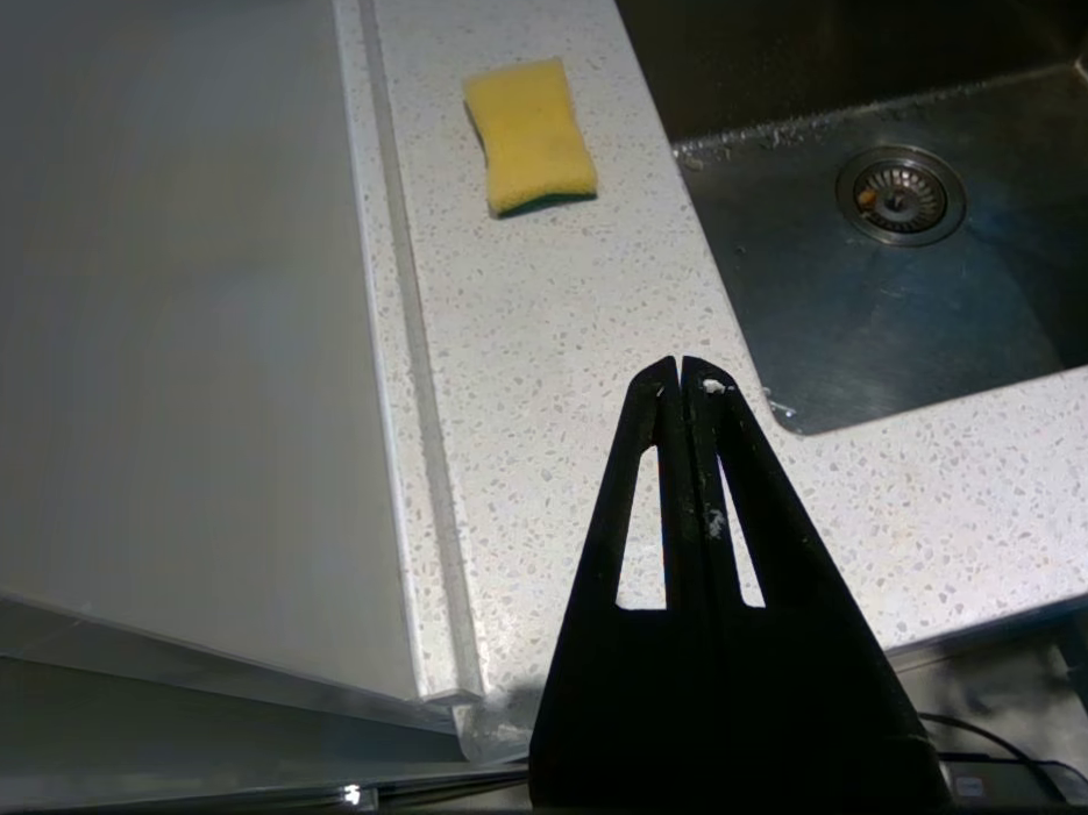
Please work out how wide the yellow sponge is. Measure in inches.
1.9 in
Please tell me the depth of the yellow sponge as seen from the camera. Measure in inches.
15.1 in
